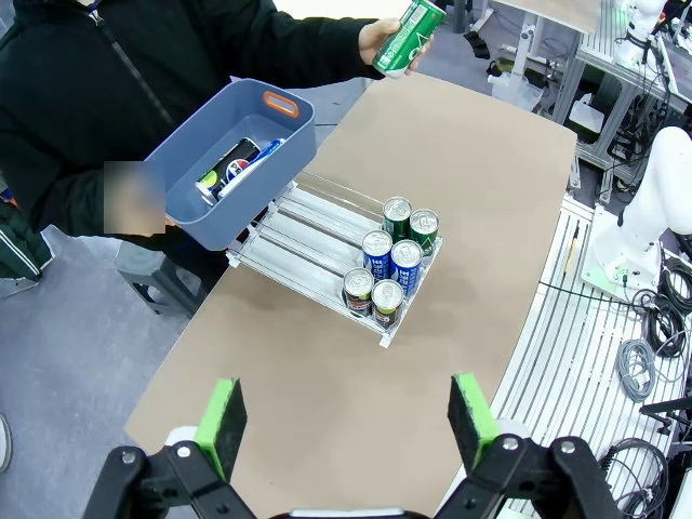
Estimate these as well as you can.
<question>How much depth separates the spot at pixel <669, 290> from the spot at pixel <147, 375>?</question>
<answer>816 mm.</answer>
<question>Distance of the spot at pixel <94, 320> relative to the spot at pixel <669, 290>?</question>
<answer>2428 mm.</answer>
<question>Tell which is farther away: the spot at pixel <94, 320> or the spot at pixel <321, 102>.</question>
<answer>The spot at pixel <321, 102>.</answer>
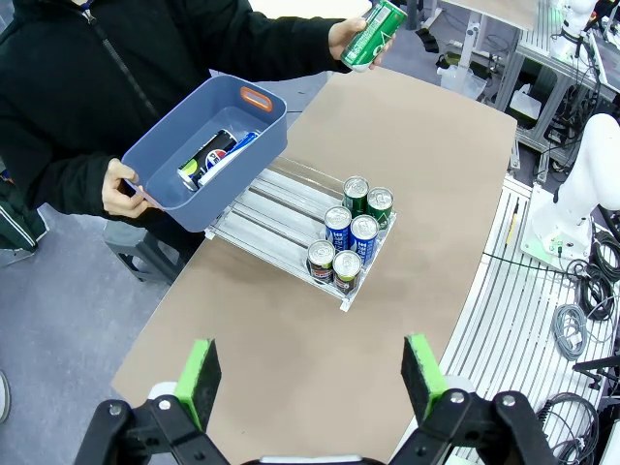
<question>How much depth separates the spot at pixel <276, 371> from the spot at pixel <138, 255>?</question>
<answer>761 mm.</answer>
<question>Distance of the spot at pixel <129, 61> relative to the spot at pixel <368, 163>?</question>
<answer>611 mm.</answer>
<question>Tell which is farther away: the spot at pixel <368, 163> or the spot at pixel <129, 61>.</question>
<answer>The spot at pixel <368, 163>.</answer>
